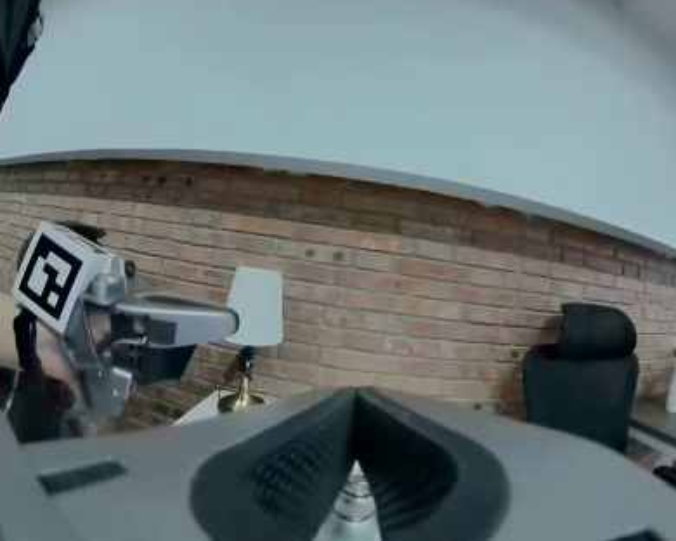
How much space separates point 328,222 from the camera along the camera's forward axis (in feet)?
2.54

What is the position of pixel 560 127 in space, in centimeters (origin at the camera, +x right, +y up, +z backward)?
(72.7, 47.0, -62.1)

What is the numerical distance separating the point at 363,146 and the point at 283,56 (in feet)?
1.36

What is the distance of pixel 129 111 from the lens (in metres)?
0.68

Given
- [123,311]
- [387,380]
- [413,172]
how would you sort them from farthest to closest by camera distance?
[387,380]
[413,172]
[123,311]

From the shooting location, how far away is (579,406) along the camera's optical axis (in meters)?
0.56

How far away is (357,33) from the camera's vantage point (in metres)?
0.67

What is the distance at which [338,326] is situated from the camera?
0.75 m

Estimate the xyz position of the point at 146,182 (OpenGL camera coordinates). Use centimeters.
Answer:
(-69.5, 30.9, -81.0)

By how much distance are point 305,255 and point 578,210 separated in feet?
2.78

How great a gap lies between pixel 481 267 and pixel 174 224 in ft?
3.29

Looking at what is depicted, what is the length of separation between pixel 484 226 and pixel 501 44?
695 millimetres

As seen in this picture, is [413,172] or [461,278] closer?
[413,172]

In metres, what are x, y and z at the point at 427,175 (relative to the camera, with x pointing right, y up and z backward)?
(0.230, 0.245, -0.630)

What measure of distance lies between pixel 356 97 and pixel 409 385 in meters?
0.85

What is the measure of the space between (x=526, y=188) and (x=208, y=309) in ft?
2.62

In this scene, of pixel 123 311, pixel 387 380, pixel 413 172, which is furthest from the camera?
pixel 387 380

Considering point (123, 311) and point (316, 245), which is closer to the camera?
point (123, 311)

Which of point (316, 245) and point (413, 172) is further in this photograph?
point (316, 245)

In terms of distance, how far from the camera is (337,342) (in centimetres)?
75.1

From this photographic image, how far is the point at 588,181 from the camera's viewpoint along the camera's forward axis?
23.80 inches

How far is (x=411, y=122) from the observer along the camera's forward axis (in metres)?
0.64

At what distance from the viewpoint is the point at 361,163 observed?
63.8cm
